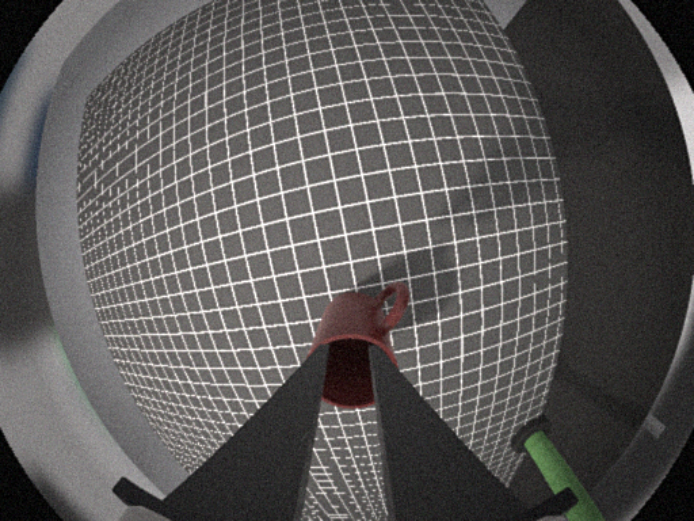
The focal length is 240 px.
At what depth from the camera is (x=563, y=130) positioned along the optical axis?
1.047ft

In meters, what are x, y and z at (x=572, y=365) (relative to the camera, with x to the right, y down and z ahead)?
(0.591, 0.275, 0.383)

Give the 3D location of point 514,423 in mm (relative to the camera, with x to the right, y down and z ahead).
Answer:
(292, 285, 276)

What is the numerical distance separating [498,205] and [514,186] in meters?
0.04

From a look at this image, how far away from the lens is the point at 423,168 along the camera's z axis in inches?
8.95

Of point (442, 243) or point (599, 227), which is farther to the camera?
point (599, 227)

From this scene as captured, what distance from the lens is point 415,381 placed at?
265 mm

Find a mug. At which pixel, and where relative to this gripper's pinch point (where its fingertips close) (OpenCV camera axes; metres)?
[353, 353], offset (0.005, 0.055, 0.126)

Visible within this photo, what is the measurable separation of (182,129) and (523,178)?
0.43 m

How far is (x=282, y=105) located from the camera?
0.22 meters

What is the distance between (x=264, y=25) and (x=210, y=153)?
20.6cm

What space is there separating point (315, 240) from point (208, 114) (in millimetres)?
216

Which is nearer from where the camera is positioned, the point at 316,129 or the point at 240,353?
the point at 316,129

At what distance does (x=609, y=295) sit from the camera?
276mm

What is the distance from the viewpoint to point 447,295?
24.6 cm

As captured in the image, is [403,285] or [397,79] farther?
[397,79]

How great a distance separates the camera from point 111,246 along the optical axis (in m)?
0.26

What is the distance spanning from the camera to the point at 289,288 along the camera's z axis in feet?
0.83
